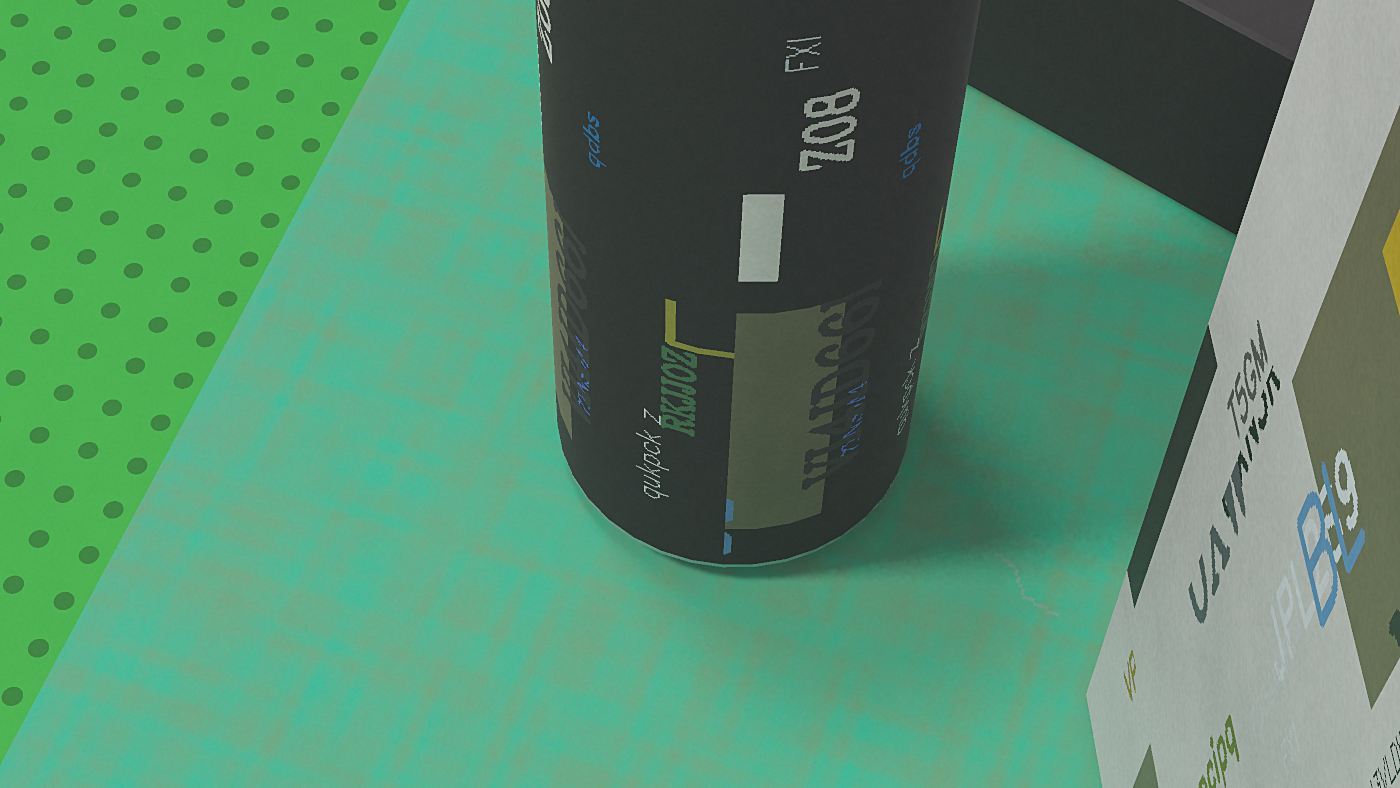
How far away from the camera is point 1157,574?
0.32 metres

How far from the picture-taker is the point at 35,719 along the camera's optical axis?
1.182ft

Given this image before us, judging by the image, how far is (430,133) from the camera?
41.9 cm

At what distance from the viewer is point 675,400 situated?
1.103 ft

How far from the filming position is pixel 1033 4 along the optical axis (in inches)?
15.77

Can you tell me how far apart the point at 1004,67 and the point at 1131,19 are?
0.03 m

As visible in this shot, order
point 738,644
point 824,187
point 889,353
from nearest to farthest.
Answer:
point 824,187, point 889,353, point 738,644

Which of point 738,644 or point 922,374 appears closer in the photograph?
point 738,644

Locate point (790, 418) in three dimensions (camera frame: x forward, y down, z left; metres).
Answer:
(0.338, 0.003, -0.012)

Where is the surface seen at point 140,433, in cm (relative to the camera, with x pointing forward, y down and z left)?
(115.2, 1.8, 25.3)

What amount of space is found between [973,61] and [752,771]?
0.13 metres

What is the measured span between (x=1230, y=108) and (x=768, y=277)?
0.11 m

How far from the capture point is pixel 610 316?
329 mm

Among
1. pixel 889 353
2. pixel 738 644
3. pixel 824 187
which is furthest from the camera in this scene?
pixel 738 644

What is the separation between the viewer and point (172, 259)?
3.952 ft

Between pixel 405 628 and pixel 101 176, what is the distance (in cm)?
90.6

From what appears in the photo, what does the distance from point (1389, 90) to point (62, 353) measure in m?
1.02

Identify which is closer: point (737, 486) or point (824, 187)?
point (824, 187)

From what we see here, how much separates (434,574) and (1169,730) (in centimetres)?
11.4

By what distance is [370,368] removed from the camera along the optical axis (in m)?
0.39

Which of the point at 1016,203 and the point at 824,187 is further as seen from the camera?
the point at 1016,203

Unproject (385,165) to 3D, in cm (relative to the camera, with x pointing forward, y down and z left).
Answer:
(41.5, -3.7, 5.1)

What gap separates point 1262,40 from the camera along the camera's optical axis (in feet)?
1.23
